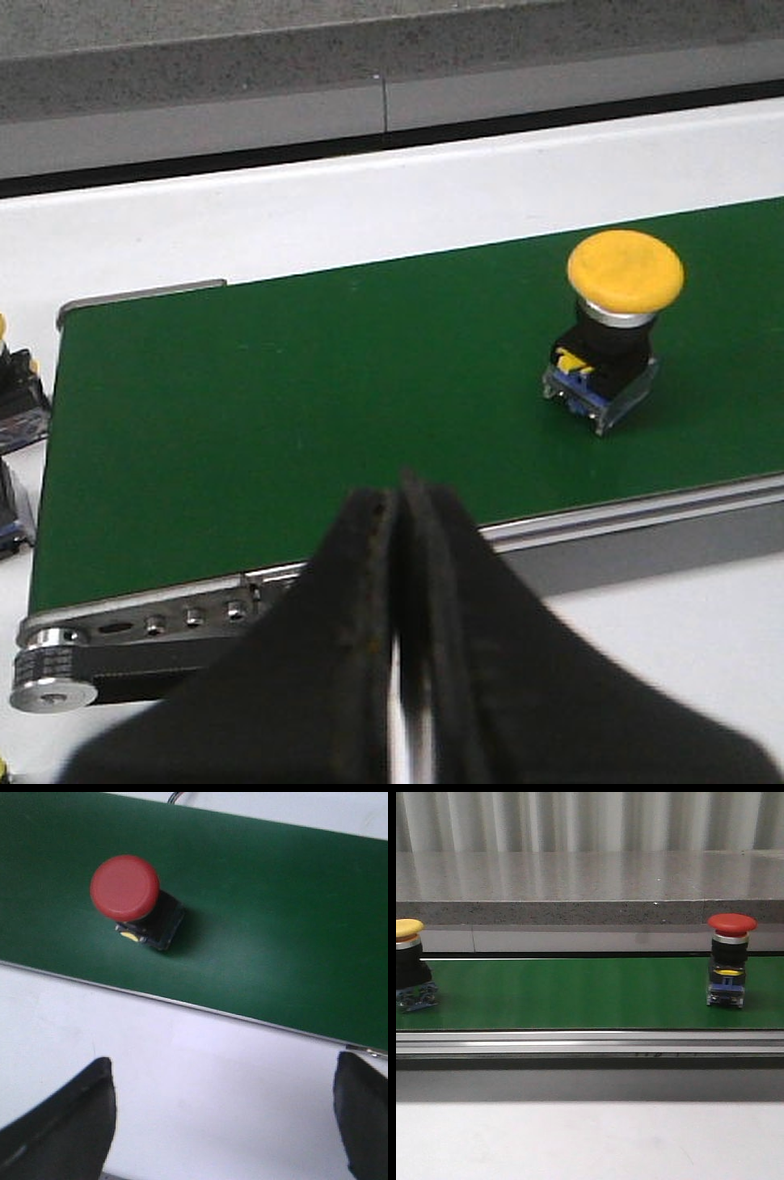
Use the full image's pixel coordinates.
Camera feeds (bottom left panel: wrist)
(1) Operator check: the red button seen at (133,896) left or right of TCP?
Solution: For the red button seen at (133,896), it's left.
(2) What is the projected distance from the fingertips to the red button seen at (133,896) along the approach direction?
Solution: 113mm from the fingertips.
